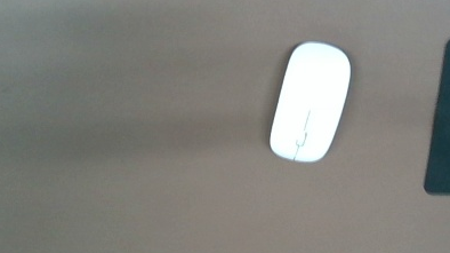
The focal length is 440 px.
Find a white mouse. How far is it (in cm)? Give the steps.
Pixel: (312, 100)
Edges: (296, 160), (326, 44)
Apparent size = sqrt((326 - 296)^2 + (160 - 44)^2) = 120 px
True size ≈ 11.3 cm
Distance = focal length * true size / apparent size = 440 * 11.3 / 120 = 41.4 cm
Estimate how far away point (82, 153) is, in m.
0.418
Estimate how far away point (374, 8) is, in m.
0.395
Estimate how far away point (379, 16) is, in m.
0.397
